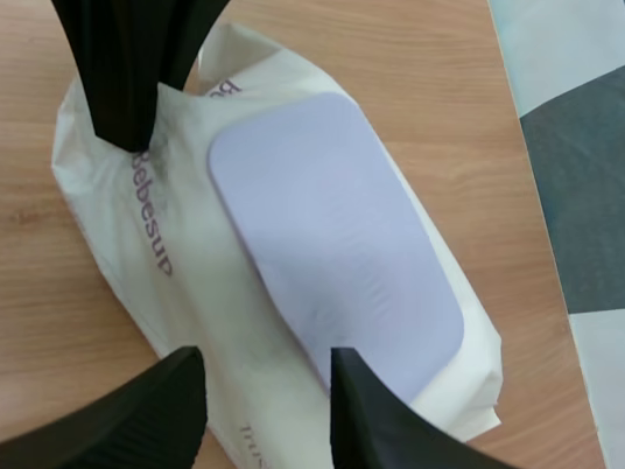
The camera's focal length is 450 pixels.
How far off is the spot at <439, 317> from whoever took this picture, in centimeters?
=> 16.6 cm
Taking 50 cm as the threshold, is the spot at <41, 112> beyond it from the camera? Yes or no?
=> no
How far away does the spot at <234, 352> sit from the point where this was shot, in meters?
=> 0.149 m
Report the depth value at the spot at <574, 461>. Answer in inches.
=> 11.3 in
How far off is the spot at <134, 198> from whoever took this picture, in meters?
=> 0.166 m
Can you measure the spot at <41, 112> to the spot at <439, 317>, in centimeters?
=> 18.7 cm
